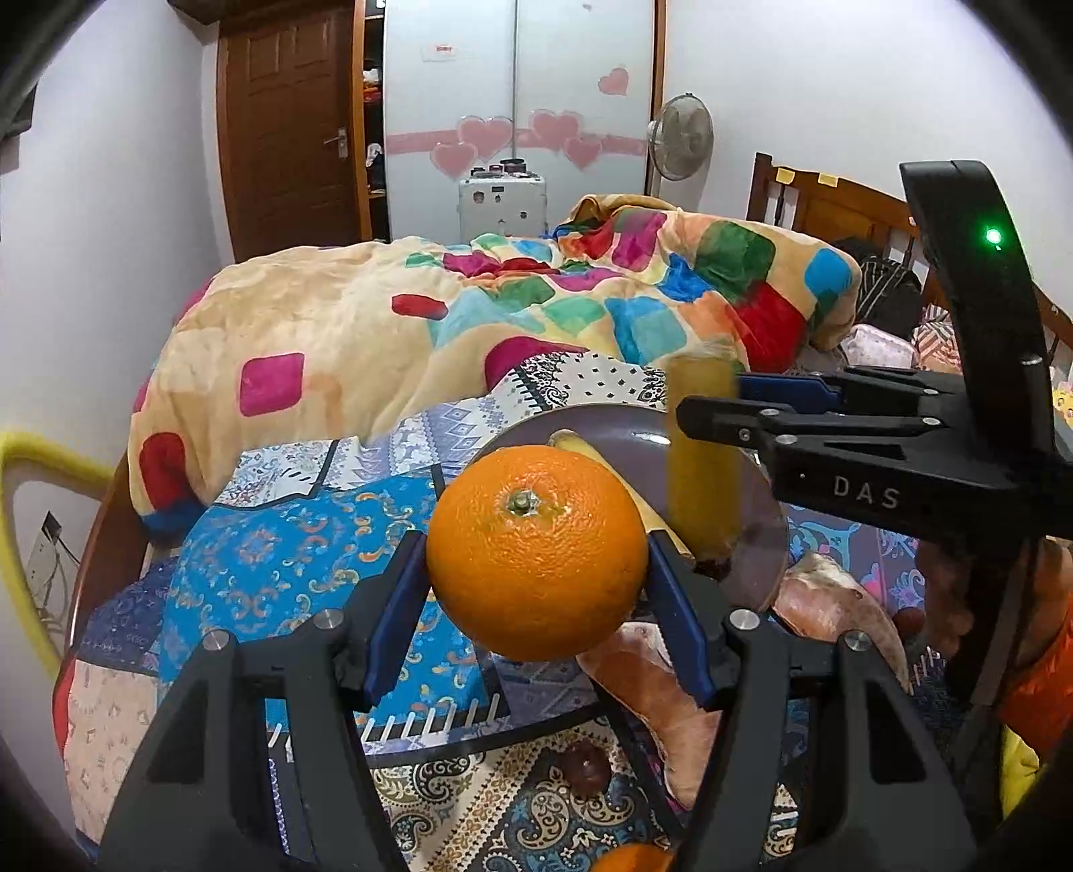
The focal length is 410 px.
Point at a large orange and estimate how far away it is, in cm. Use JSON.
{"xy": [538, 549], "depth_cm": 9.1}
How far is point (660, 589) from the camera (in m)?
0.095
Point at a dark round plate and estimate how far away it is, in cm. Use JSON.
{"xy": [628, 434], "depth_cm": 28.9}
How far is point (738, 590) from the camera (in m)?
0.182
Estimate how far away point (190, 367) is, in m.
0.420
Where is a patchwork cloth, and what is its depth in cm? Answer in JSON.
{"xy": [300, 343], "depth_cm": 45.8}
